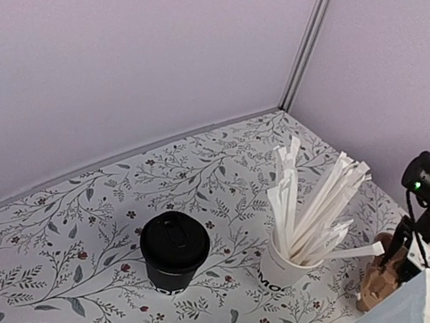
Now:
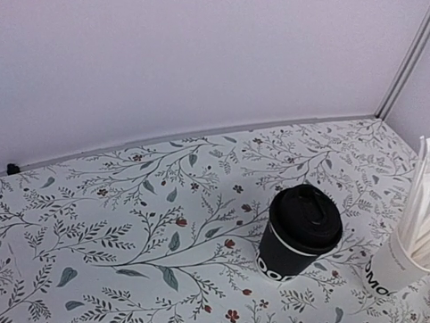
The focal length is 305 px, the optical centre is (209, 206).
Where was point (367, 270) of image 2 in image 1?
[258, 271]
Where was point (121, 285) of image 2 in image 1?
[40, 319]
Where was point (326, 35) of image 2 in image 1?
[204, 47]
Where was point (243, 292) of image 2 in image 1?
[141, 309]
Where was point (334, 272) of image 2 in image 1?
[227, 277]
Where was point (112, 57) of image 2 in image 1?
[1, 119]
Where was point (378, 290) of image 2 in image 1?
[271, 287]
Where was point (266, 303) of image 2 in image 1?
[162, 316]
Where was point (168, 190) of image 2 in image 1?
[69, 228]
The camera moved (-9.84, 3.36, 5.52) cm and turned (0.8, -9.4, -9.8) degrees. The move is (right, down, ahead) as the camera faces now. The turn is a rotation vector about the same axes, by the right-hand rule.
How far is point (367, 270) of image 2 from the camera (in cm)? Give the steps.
Same point in image 1: (258, 271)
Lens distortion: too large to triangulate
Estimated depth ≈ 40.2 cm
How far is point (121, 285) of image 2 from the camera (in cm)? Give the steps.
Same point in image 1: (40, 319)
Lens distortion: too large to triangulate
Estimated depth ≈ 35.2 cm
